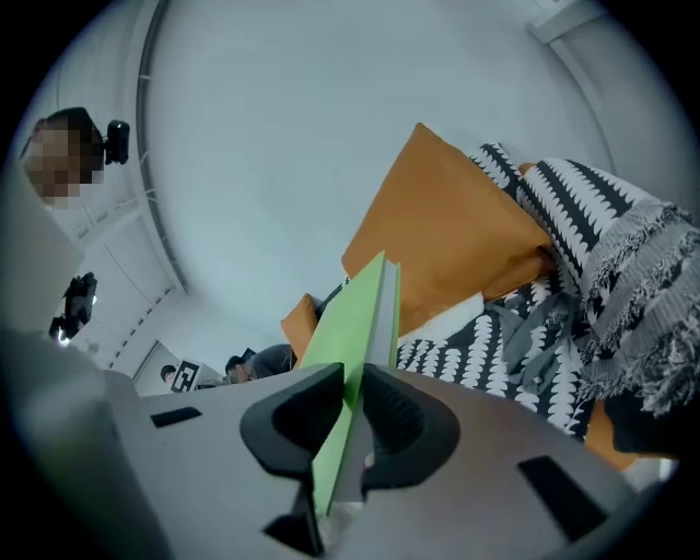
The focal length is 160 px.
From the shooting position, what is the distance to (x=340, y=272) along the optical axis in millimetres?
907

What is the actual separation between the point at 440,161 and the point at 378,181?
26.5 centimetres

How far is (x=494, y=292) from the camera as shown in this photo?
33.8cm

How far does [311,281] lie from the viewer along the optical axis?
3.455 ft

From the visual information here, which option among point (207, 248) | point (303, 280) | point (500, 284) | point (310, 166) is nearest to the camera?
point (500, 284)

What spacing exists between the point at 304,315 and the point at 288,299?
12.18 inches

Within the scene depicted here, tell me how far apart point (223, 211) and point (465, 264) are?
130.2 centimetres

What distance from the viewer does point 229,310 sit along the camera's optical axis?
2286 millimetres

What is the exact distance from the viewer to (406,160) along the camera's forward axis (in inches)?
13.98

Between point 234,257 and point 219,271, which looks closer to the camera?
point 234,257

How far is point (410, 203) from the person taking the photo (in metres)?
0.38

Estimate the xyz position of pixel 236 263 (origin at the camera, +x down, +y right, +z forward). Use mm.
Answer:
(-178, -987, 1221)

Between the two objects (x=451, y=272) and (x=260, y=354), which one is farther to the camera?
(x=260, y=354)

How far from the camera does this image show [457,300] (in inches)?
15.06

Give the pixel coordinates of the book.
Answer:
(352, 328)

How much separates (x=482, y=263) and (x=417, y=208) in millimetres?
195

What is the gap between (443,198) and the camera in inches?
12.34

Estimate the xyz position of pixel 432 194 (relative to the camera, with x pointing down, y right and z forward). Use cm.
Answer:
(-20.5, 17.9, 32.9)
